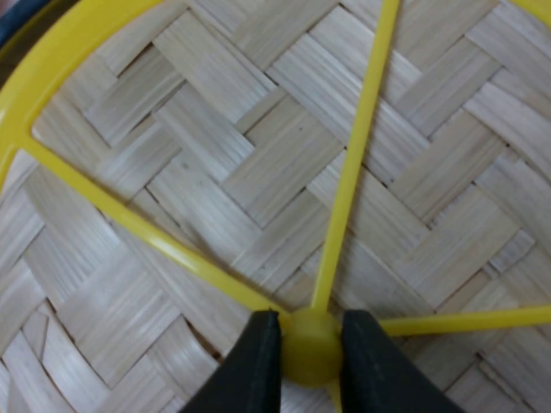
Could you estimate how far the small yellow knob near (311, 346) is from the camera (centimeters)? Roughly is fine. 10 centimeters
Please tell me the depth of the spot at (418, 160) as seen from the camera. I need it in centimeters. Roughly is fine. 13 centimeters
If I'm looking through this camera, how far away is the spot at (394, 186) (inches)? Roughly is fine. 5 inches
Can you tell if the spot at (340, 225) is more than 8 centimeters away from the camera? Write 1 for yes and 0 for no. 1
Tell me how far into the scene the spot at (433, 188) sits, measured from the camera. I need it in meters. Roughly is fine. 0.13 meters
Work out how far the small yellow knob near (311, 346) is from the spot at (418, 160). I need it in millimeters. 55 millimeters
